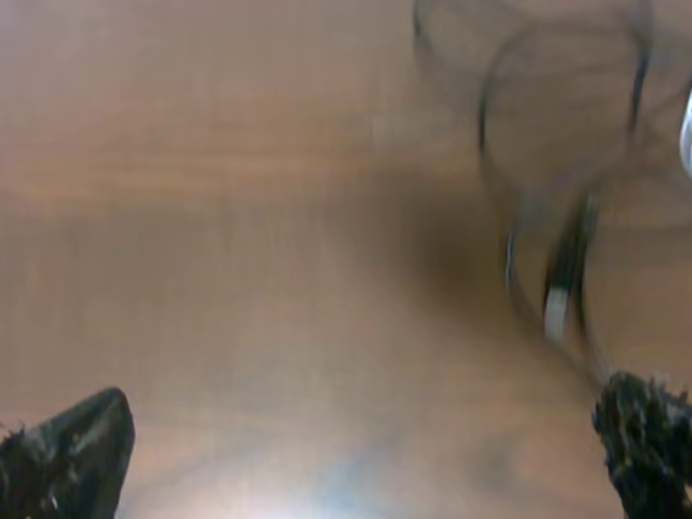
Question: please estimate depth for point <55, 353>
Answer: 33 centimeters

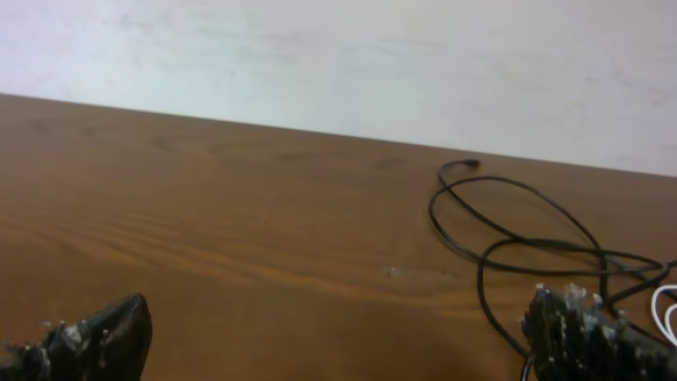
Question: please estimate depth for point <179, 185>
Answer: 45 centimeters

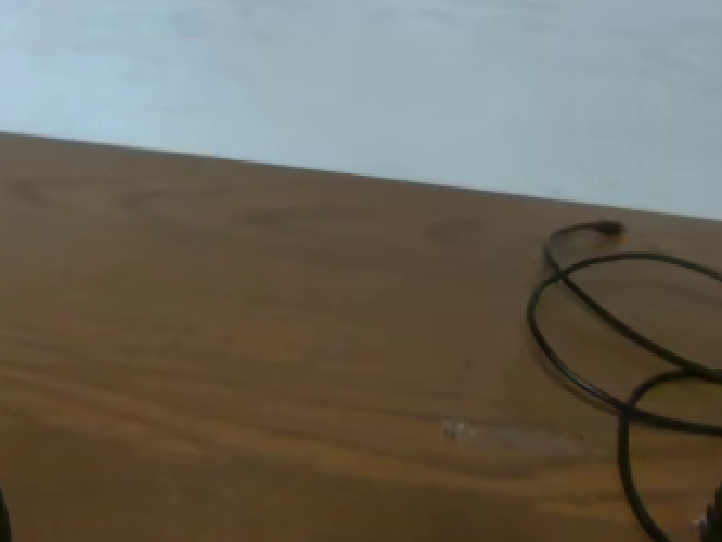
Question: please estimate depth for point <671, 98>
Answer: 57 centimeters

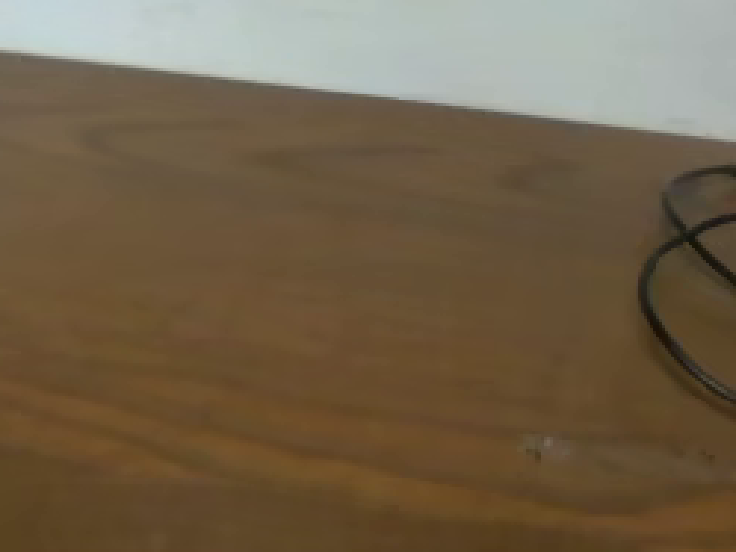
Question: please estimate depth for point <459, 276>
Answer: 45 centimeters

